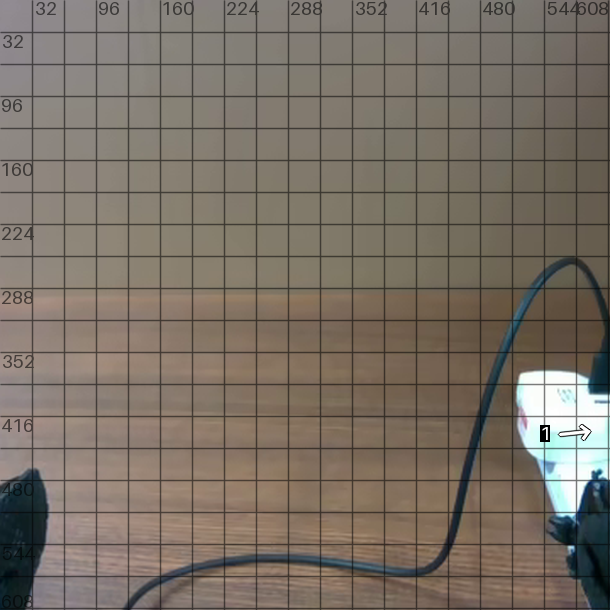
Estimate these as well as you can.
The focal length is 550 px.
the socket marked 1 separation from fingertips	277 millimetres
